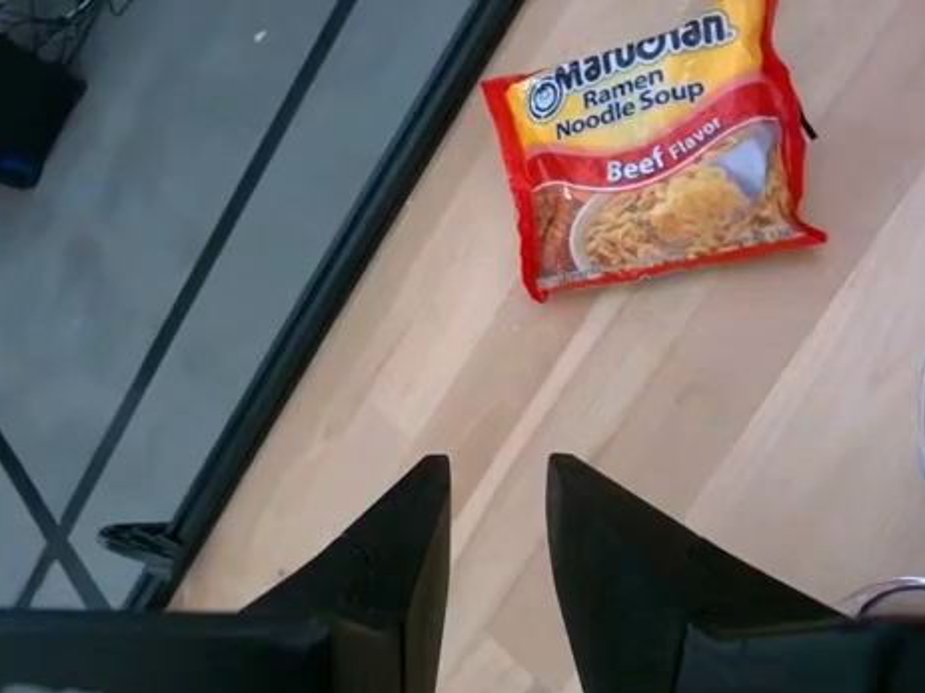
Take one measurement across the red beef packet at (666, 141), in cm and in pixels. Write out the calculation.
True size ≈ 13.9 cm
Opposite edges: (508, 175), (802, 112)
Apparent size = √((802 − 508)² + (175 − 112)²) = 301 px
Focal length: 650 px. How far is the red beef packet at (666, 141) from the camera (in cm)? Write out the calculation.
Depth = focal length × true size / apparent size = 650 × 13.9 / 301 = 30.0 cm
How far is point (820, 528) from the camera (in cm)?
27.2
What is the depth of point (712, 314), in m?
0.31
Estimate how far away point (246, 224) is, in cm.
183.0
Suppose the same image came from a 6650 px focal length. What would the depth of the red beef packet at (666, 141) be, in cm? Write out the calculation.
Depth = focal length × true size / apparent size = 6650 × 13.9 / 301 = 307.1 cm
